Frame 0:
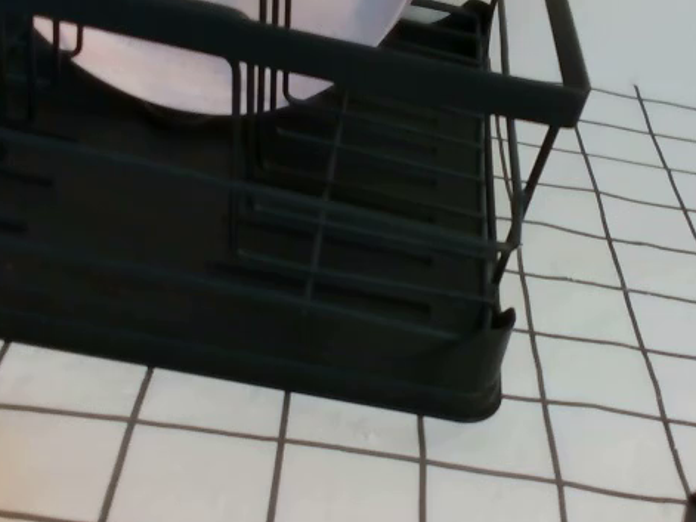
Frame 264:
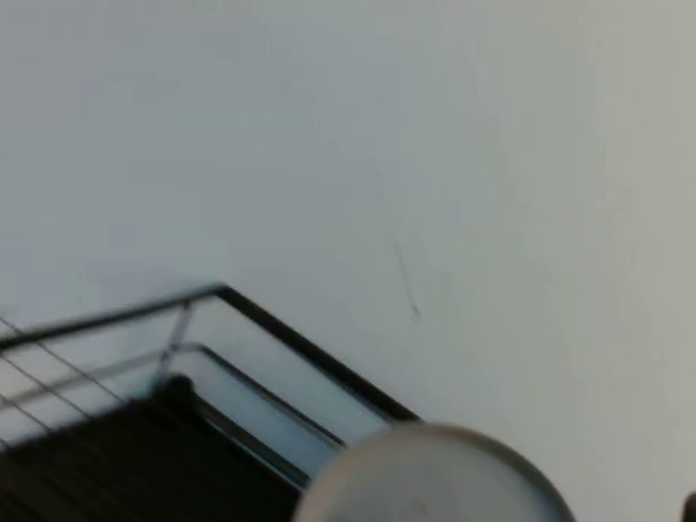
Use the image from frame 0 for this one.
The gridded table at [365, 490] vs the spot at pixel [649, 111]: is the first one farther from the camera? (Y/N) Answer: N.
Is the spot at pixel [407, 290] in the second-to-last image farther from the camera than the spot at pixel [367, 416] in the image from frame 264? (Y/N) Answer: N.
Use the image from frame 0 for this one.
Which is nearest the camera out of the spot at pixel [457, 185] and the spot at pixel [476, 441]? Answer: spot at pixel [476, 441]
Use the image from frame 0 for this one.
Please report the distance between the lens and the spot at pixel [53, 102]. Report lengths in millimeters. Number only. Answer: 405
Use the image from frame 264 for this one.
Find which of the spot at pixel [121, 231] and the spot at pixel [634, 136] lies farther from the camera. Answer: spot at pixel [121, 231]
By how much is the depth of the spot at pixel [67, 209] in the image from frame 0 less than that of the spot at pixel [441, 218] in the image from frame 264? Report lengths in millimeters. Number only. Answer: 246
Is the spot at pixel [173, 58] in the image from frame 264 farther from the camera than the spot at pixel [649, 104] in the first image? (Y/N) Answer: Y.
